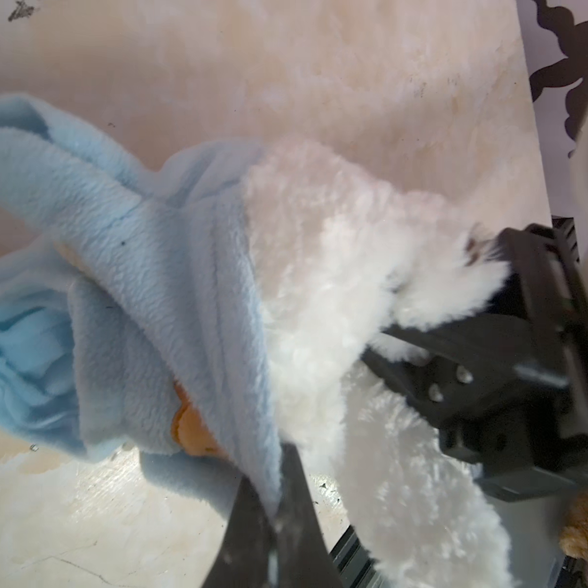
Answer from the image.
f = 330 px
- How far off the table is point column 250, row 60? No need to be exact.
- about 0 cm
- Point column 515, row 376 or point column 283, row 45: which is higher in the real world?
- point column 515, row 376
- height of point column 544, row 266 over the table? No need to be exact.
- about 15 cm
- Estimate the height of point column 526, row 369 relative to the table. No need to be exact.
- about 16 cm
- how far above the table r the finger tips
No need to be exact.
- about 13 cm
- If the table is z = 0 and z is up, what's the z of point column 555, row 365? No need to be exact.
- about 17 cm
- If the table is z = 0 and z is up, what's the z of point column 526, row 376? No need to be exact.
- about 16 cm
